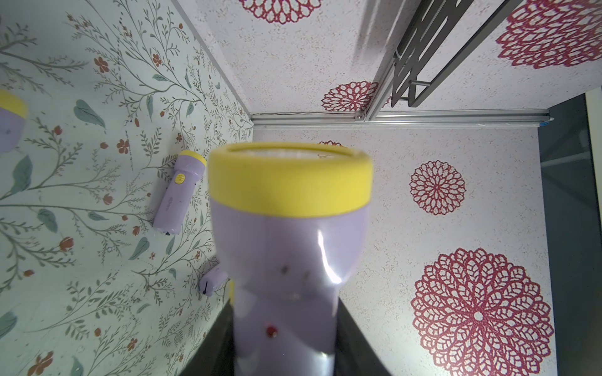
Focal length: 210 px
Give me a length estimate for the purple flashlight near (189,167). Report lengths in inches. 4.6 in or so.
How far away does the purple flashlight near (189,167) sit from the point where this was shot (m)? It's 0.319 m away.
